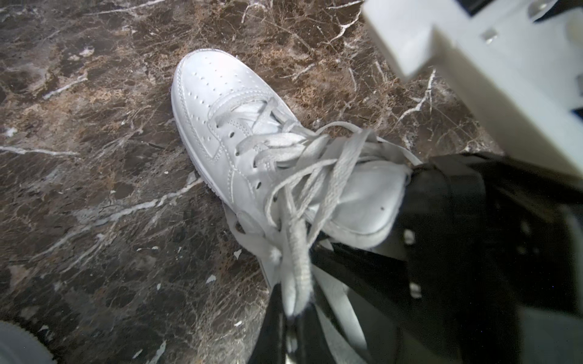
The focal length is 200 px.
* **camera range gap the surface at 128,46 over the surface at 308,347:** 19.1cm
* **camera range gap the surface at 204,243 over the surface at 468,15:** 12.4cm
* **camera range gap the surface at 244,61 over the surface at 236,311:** 10.3cm
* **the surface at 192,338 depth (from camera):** 16.0cm
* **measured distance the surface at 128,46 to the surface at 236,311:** 30.9cm
